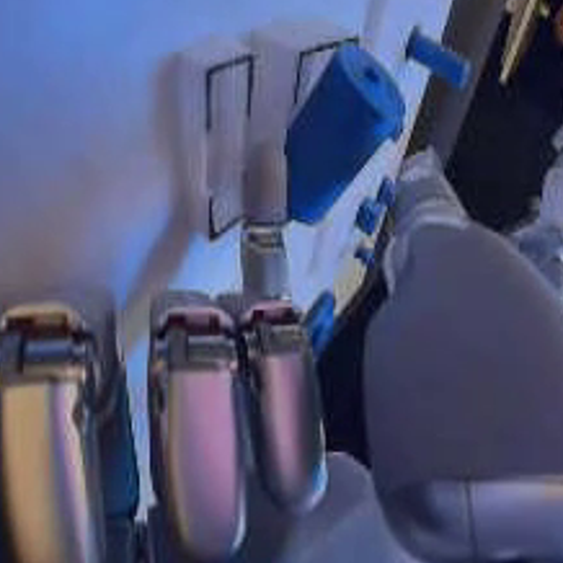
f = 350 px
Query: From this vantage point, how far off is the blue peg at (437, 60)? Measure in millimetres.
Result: The camera is separated from the blue peg at (437, 60) by 185 mm.
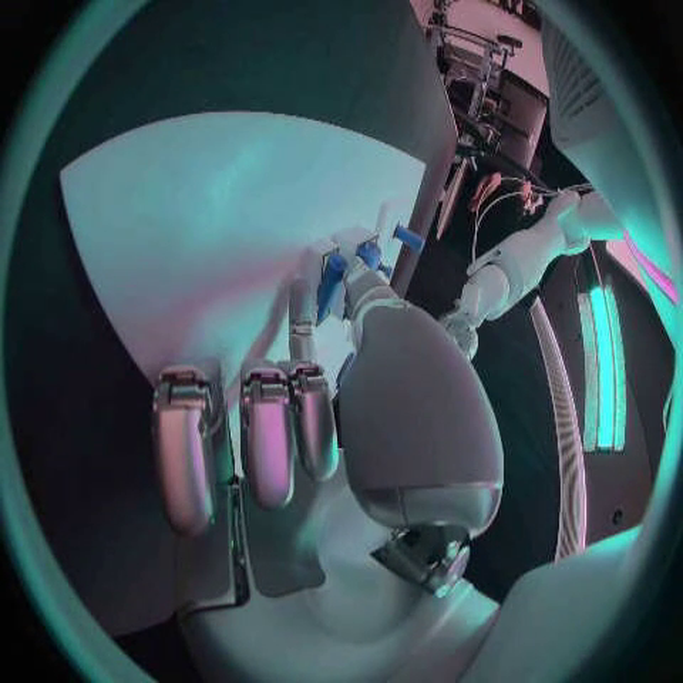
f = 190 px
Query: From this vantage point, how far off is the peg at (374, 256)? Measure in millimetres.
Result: The camera is separated from the peg at (374, 256) by 148 mm.
